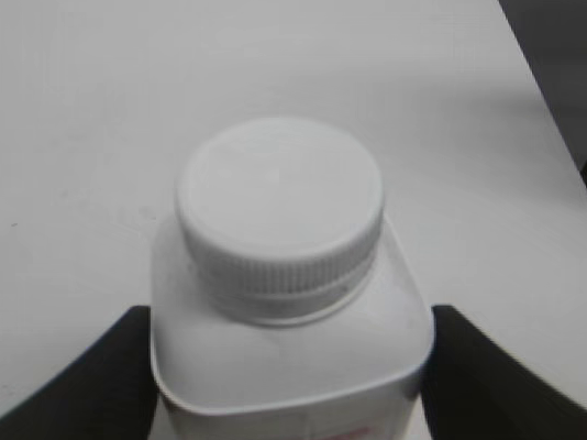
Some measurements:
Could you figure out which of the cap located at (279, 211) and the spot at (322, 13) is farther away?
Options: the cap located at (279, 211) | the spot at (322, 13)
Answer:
the spot at (322, 13)
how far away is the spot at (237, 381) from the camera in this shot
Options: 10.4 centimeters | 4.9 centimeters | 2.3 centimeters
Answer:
10.4 centimeters
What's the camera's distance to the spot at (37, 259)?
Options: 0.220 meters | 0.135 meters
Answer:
0.220 meters
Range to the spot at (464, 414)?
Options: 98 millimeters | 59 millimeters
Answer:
98 millimeters
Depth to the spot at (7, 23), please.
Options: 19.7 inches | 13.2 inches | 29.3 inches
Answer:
13.2 inches
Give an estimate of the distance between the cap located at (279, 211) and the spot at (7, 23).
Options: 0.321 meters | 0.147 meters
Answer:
0.321 meters
